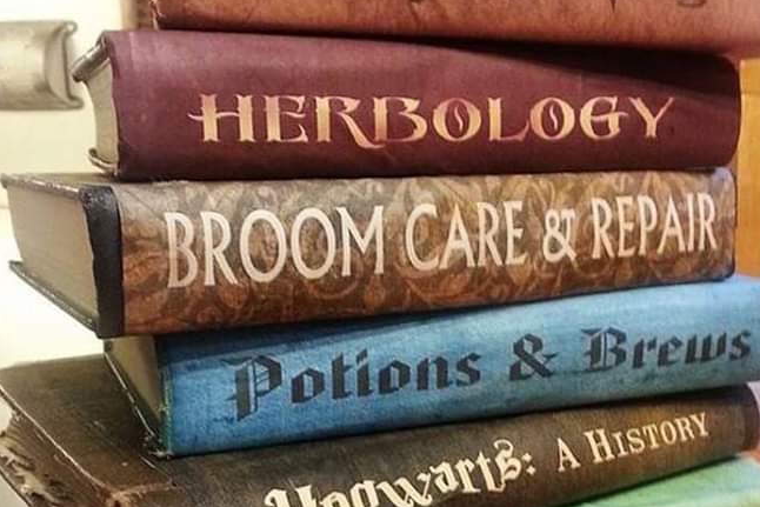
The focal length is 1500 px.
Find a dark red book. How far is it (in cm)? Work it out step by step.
Position in the image: (400, 105)
Edge pixels: (94, 105), (739, 114)
Span in the image = √((739 − 94)² + (114 − 105)²) = 645 px
Real span ≈ 20.5 cm
Depth = focal length × real span ÷ span in the image = 1500 × 20.5 ÷ 645 = 47.7 cm
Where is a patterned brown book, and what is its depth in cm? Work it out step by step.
Position in the image: (362, 245)
Edge pixels: (21, 257), (733, 227)
Span in the image = √((733 − 21)² + (257 − 227)²) = 713 px
Real span ≈ 22.6 cm
Depth = focal length × real span ÷ span in the image = 1500 × 22.6 ÷ 713 = 47.5 cm
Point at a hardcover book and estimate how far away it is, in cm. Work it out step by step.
Position in the image: (318, 481)
Edge pixels: (30, 499), (753, 446)
Span in the image = √((753 − 30)² + (499 − 446)²) = 725 px
Real span ≈ 23.1 cm
Depth = focal length × real span ÷ span in the image = 1500 × 23.1 ÷ 725 = 47.8 cm
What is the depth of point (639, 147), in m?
0.521
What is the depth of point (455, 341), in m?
0.496
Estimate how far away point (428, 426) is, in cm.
50.3
